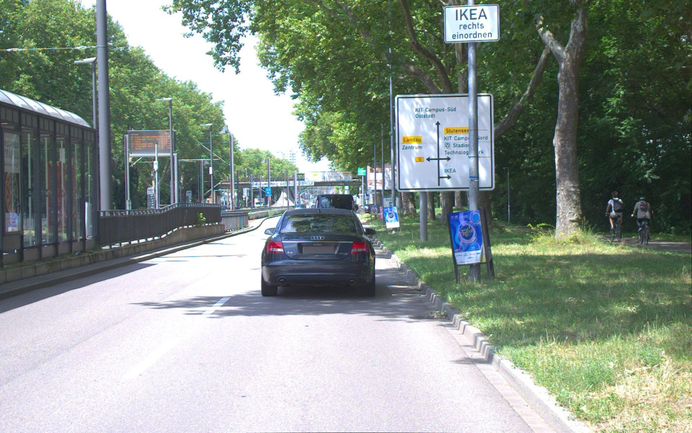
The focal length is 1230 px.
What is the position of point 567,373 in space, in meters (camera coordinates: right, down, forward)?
(1.86, 1.33, 10.25)

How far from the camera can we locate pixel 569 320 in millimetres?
14353

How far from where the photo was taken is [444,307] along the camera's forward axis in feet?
62.6

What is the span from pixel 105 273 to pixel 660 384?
1755 centimetres

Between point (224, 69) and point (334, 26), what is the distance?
11.0 metres

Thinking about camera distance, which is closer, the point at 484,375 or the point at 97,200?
the point at 484,375

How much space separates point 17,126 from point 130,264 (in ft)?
26.9

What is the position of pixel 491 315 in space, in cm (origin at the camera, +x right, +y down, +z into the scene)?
(187, 131, 1563)

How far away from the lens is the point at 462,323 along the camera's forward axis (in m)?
15.8

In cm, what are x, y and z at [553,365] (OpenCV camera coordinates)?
(184, 133, 1083)

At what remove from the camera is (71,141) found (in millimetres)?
26474

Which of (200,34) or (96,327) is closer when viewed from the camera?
(96,327)

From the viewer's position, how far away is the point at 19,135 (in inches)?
846

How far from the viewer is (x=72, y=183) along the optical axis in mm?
26812

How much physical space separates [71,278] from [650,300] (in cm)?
1202

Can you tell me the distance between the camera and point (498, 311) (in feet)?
52.2

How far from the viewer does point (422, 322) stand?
54.8 feet

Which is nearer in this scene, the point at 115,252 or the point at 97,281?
the point at 97,281

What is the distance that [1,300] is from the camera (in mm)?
18342

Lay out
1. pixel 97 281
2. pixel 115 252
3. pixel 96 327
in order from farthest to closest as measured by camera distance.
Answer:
1. pixel 115 252
2. pixel 97 281
3. pixel 96 327

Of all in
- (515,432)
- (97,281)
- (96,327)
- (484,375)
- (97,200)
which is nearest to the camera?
(515,432)

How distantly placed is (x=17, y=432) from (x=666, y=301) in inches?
410

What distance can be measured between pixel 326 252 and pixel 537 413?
9.39m
